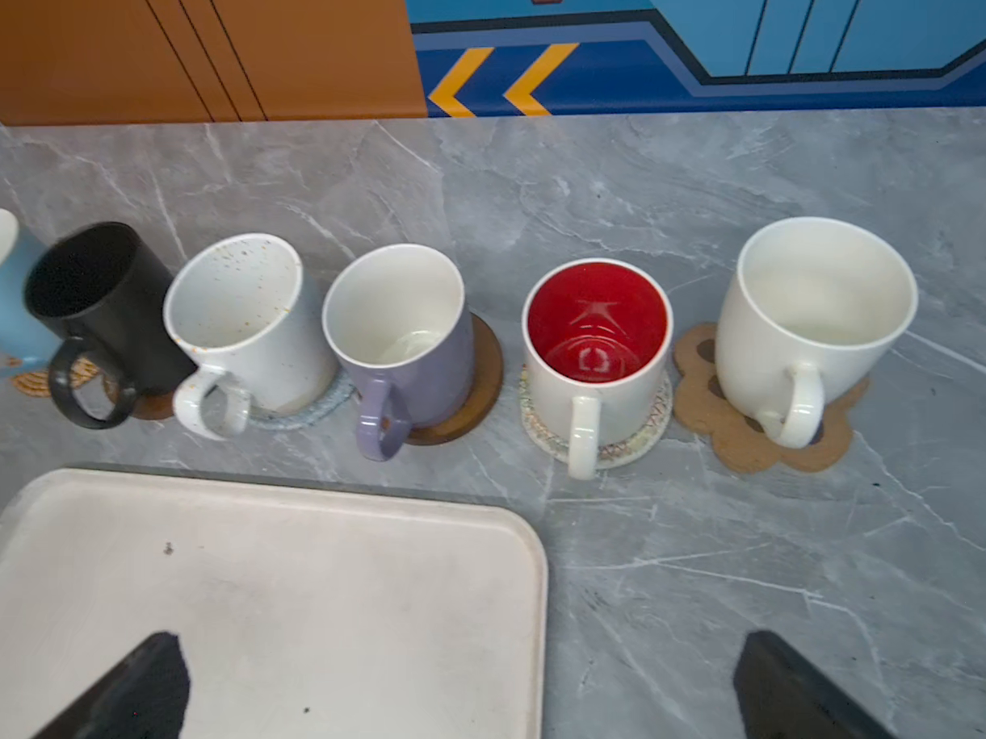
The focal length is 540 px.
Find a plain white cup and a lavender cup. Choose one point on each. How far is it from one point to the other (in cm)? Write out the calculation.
Plain white cup: at (242, 298), depth ~ 39.7 cm
Lavender cup: at (393, 315), depth ~ 38.6 cm
Gap across the image ~ 11.2 cm
Depth gap = 39.7 - 38.6 = 1.1 cm
Distance = sqrt(gap across the image**2 + depth gap**2) = sqrt(11.2**2 + 1.1**2) = 11.3 cm
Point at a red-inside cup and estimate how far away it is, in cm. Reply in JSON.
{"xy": [597, 322], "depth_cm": 36.9}
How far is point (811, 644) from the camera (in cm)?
28.8
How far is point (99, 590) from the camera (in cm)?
35.7
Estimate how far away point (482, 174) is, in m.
0.521
